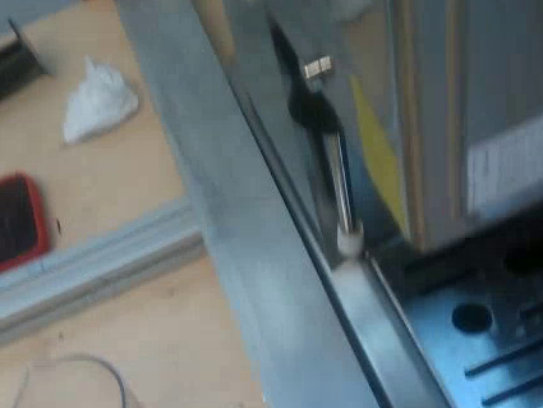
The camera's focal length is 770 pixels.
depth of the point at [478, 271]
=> The estimated depth of the point at [478, 271] from the camera is 15.2 inches.
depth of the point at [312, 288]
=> The point at [312, 288] has a depth from the camera of 16.0 inches.
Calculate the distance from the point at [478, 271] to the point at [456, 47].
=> Going straight from the point at [478, 271] to the point at [456, 47] covers 10.0 inches.
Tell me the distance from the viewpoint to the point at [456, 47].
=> From the lens, the point at [456, 47] is about 5.9 inches away.
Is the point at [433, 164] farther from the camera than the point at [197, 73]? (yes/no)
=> no
